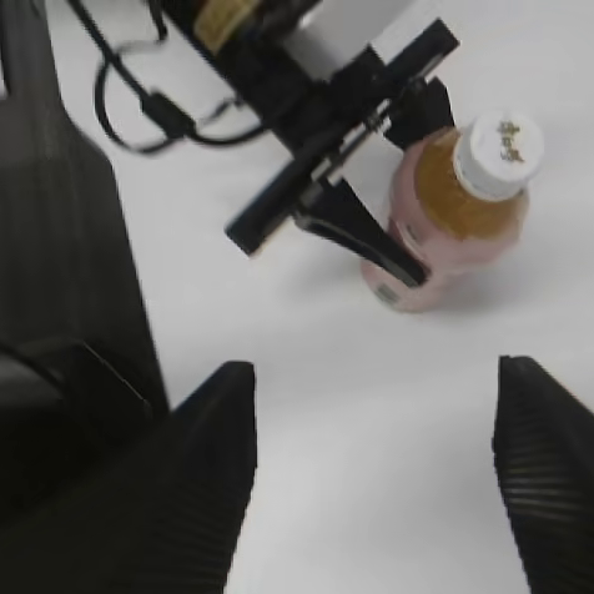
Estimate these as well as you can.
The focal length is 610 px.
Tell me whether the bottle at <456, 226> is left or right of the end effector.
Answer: right
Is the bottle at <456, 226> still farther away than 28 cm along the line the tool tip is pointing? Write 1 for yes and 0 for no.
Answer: 0
